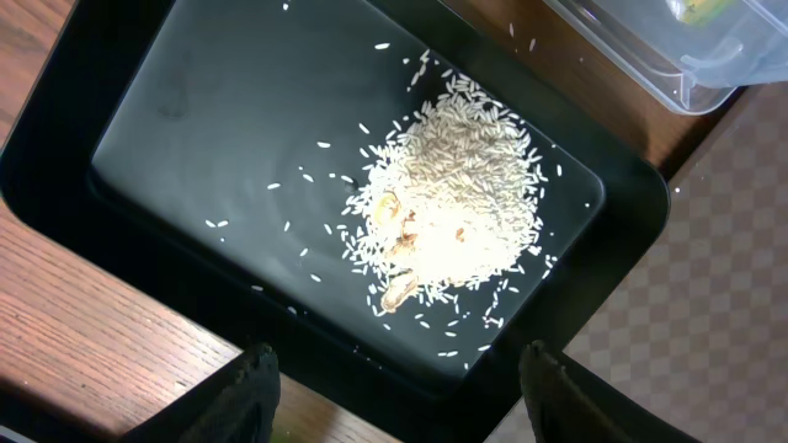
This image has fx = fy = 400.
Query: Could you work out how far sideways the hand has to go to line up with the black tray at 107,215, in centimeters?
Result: 15.7 cm to the left.
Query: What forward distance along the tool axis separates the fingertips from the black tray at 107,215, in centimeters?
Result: 12.4 cm.
